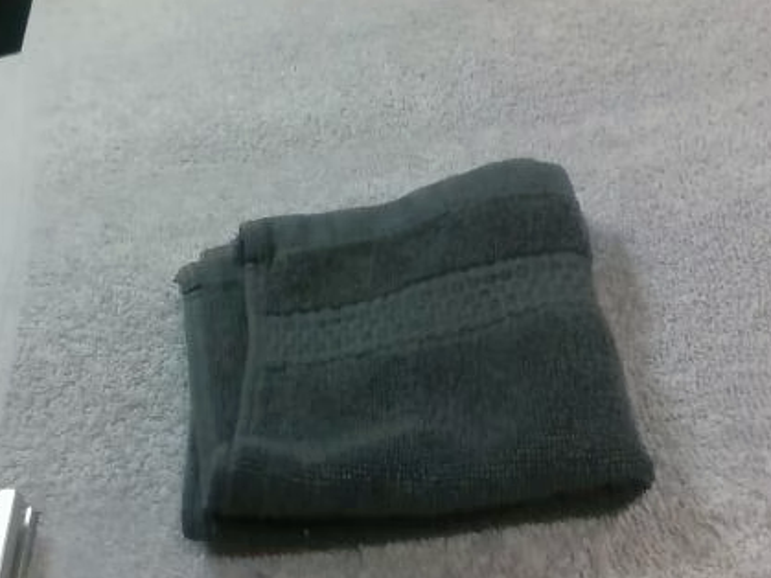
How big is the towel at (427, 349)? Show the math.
Actual size ≈ 12.9 cm
Edges: (190, 384), (605, 323)
Size in the image = √((605 − 190)² + (384 − 323)²) = 419 px
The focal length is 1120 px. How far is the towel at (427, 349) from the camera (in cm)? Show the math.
Distance from the camera = focal length × actual size / size in the image = 1120 × 12.9 / 419 = 34.5 cm
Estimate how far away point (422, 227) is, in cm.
36.9
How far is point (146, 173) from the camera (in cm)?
42.4
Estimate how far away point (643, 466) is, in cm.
30.6
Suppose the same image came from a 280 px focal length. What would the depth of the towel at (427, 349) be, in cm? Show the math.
Distance from the camera = focal length × actual size / size in the image = 280 × 12.9 / 419 = 8.6 cm
